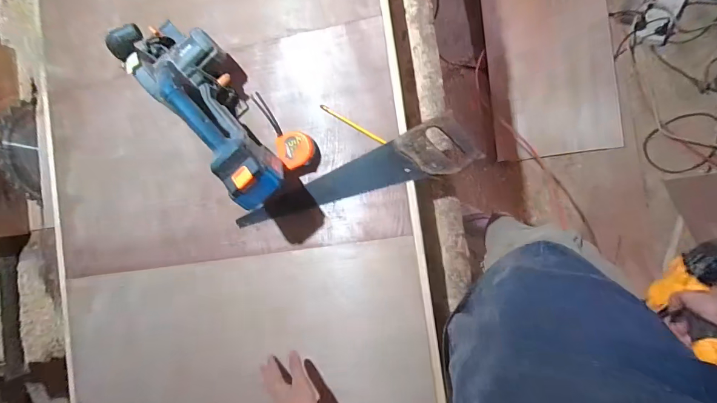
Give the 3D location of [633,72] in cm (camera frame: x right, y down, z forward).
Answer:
(99.4, -46.8, 126.7)

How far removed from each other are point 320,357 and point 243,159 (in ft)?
1.38

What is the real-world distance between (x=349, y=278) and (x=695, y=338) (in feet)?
1.83

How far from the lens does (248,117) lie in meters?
0.73

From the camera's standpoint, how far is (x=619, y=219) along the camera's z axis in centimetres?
124.6

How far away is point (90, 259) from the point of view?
810 mm

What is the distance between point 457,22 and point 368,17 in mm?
986

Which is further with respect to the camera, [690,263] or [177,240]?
[177,240]

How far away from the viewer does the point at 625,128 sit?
126.5 centimetres

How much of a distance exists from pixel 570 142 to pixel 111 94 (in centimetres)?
142.7

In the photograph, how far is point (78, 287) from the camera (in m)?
0.79

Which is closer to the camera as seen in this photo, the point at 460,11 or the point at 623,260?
the point at 623,260

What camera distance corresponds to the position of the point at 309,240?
0.70 meters

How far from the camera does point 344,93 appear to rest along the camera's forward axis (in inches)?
27.21

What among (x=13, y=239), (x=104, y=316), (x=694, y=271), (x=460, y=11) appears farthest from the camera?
(x=460, y=11)

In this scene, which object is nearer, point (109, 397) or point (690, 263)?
point (690, 263)

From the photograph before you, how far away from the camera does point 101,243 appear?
2.634 ft

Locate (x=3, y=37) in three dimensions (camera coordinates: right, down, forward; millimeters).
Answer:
(-875, -404, 892)

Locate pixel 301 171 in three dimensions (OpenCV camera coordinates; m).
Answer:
(-0.116, -0.062, 0.724)

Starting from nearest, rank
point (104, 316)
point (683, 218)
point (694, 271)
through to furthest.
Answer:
point (694, 271)
point (104, 316)
point (683, 218)

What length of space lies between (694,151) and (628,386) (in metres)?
1.42

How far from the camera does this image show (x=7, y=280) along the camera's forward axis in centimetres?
88.2

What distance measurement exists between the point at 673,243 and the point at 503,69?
845 mm
